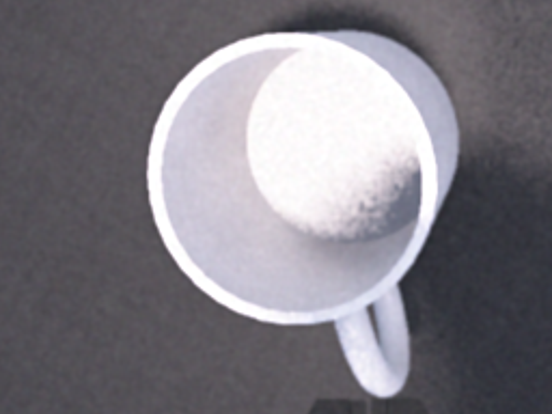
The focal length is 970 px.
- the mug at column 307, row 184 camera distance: 35.2 centimeters
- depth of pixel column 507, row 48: 32.9 centimeters
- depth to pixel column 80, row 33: 36.7 centimeters
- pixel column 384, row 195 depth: 34.6 centimeters
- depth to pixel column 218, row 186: 31.9 centimeters
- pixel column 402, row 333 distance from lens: 32.2 centimeters
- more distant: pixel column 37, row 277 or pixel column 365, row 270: Pixel column 37, row 277
